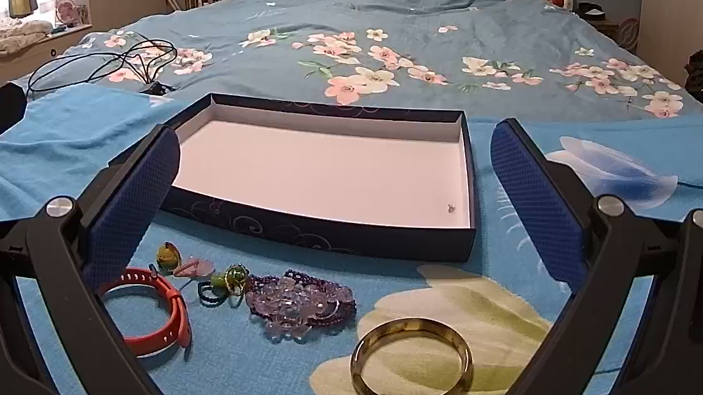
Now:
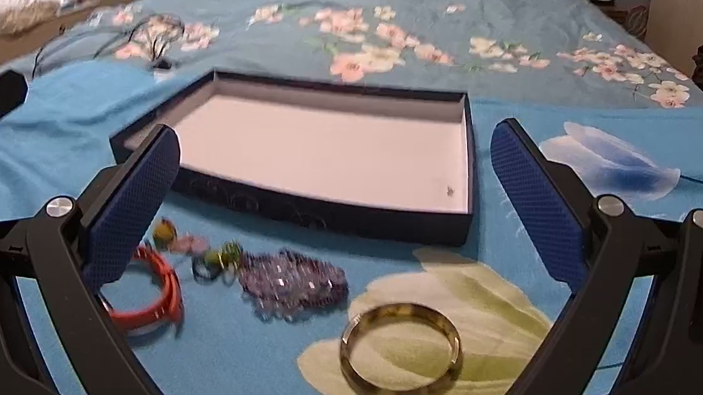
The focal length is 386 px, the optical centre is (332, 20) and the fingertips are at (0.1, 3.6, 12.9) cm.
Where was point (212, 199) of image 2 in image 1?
[215, 222]
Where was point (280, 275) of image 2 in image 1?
[287, 296]
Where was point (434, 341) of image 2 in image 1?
[444, 354]
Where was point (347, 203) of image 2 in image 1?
[351, 223]
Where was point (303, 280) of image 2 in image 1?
[311, 300]
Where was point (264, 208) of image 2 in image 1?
[268, 230]
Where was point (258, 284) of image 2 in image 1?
[265, 305]
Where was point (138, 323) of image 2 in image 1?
[146, 348]
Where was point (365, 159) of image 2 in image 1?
[365, 180]
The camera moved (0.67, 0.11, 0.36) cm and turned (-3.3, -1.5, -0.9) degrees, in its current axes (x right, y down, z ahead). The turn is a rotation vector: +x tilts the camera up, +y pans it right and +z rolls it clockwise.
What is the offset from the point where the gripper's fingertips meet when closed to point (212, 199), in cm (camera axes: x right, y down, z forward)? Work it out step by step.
Match in image 1: (215, 222)
Lens distortion: too large to triangulate
Depth ~ 26.2 cm
Right of the camera ~ -9.2 cm
Down from the camera ~ 13.7 cm
From the fingertips = (right, down, depth) - fingertips = (-9.2, 13.7, 26.2) - (0.1, 3.6, 12.9) = (-9.3, 10.1, 13.3) cm
Would closing now pinch that exact spot? no
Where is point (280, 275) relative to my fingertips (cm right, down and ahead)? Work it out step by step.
Match in image 1: (287, 296)
Lens distortion: noticeable, but triangulation still works here
With the camera's turn undone = (287, 296) rotated by (3.3, 1.5, 0.9) degrees = (295, 262)
Shift in x = 295 - 280 = 15 px
Pixels from centre = 295 - 332 = -37 px
Depth = (focal length * move right - pixels from centre * move ahead) / shift = (386 * 0.67 - (-37) * 0.36) / 15 = (258.62 - (-13.32)) / 15 = 271.94 / 15 = 18.1 cm
Right of the camera ~ -3.0 cm
Down from the camera ~ 14.4 cm
From the fingertips = (right, down, depth) - fingertips = (-3.0, 14.4, 18.1) - (0.1, 3.6, 12.9) = (-3.1, 10.8, 5.2) cm
Would closing now pinch that exact spot? no
